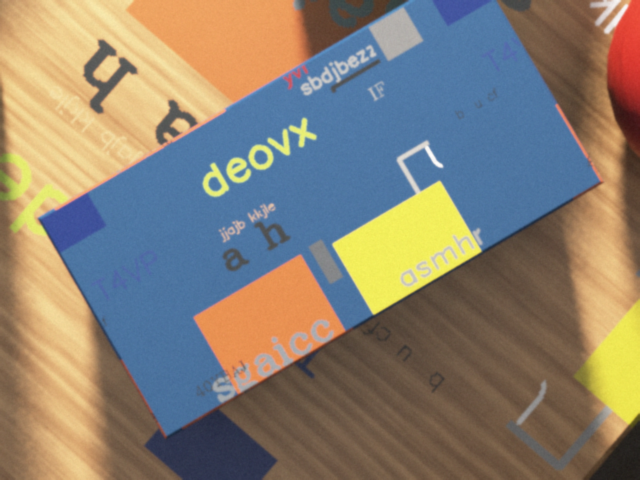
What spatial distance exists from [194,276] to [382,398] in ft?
0.323

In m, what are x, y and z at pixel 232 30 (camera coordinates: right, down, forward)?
(-0.028, -0.066, 0.456)

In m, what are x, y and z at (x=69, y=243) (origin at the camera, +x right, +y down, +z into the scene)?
(-0.065, 0.001, 0.379)

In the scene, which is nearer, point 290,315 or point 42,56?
point 290,315

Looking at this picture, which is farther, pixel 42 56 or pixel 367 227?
pixel 42 56

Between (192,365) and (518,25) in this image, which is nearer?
(192,365)

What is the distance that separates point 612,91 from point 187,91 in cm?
13.1

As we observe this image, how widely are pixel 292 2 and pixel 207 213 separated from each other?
0.105m

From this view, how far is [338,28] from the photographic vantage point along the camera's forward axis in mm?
456

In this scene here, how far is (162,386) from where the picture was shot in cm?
37.8

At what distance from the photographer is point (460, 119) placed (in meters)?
0.380

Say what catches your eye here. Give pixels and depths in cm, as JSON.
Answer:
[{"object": "box", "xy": [318, 203], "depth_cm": 37.9}]

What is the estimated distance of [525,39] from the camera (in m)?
0.456

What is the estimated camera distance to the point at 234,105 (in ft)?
1.247

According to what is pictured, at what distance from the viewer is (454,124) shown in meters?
0.380

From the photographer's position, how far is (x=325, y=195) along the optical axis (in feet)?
1.244

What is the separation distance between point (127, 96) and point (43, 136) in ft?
0.096

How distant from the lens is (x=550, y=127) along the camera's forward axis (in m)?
0.380
